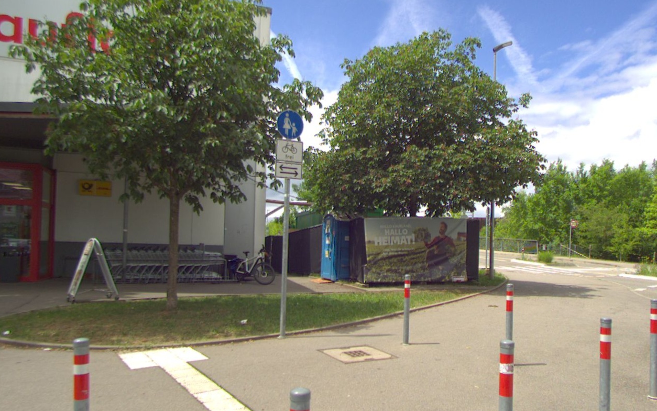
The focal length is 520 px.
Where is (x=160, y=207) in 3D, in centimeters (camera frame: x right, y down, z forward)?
(-622, 8, 1949)

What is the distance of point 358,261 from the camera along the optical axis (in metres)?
15.6

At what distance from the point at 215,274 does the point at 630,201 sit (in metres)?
40.1

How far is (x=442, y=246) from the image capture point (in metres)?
15.8

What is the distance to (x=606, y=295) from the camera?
13312 millimetres

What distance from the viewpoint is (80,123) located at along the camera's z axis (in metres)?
7.92

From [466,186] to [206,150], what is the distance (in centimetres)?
709

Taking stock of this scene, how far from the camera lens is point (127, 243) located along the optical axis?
751 inches

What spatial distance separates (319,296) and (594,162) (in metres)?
44.0

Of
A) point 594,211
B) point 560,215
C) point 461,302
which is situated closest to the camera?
point 461,302

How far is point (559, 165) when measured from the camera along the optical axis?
50238 millimetres

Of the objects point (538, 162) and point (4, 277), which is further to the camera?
point (4, 277)

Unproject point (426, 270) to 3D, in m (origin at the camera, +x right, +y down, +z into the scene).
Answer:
(2.97, 1.90, 15.56)

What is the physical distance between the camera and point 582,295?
527 inches

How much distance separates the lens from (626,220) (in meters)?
38.6

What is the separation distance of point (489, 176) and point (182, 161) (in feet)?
32.2

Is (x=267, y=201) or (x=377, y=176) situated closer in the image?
(x=377, y=176)

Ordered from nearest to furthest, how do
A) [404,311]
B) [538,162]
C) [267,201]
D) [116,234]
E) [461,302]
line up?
[404,311]
[461,302]
[538,162]
[116,234]
[267,201]

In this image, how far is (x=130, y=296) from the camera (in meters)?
12.7

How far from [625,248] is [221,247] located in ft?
106

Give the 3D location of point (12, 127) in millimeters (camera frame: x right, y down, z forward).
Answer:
(-9006, -2114, 15252)

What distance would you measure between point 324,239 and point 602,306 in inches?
371

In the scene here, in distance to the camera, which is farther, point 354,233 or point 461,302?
point 354,233
